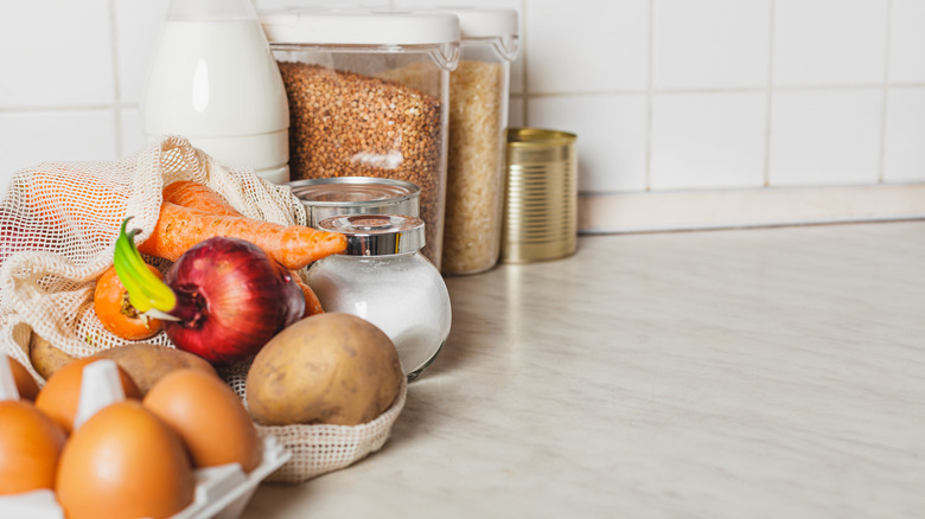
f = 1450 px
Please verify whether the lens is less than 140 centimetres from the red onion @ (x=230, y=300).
Yep.
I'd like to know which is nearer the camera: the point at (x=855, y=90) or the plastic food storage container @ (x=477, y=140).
The plastic food storage container @ (x=477, y=140).
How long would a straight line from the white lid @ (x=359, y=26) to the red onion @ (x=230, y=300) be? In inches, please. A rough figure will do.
11 inches.
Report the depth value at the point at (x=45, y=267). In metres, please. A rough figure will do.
0.78 metres.
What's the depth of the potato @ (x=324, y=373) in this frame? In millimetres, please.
709 millimetres.
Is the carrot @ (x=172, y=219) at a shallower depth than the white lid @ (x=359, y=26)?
Yep.
